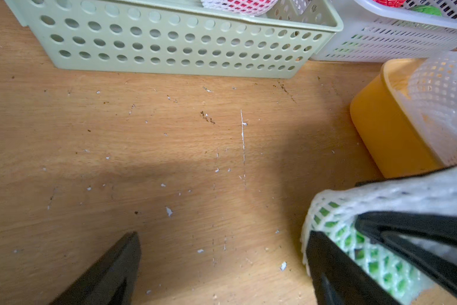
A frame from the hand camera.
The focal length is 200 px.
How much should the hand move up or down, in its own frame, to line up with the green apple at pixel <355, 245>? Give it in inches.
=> It's 1.7 inches down in the gripper's frame.
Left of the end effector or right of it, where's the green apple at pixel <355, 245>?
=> Right.
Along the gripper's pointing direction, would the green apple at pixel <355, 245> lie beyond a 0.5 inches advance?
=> yes
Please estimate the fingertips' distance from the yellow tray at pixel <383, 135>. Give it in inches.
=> 9.2 inches in a straight line.
